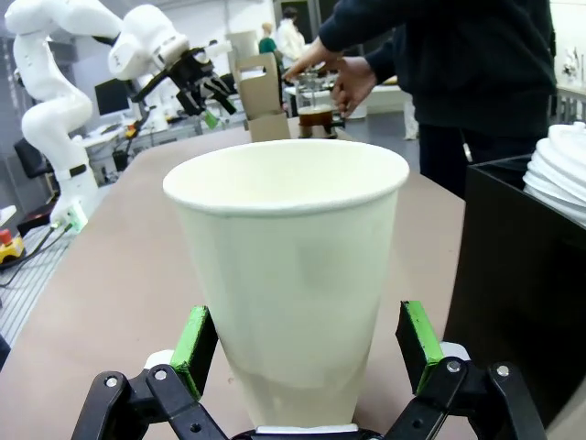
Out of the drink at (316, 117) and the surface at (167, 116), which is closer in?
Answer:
the drink at (316, 117)
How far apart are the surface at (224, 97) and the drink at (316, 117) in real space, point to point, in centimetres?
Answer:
22.2 centimetres
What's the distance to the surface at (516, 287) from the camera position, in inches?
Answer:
5.5 inches
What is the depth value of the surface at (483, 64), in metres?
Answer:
0.417 metres
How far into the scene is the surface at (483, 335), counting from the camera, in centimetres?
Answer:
17.2 centimetres
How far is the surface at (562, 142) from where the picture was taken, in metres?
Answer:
0.129 metres
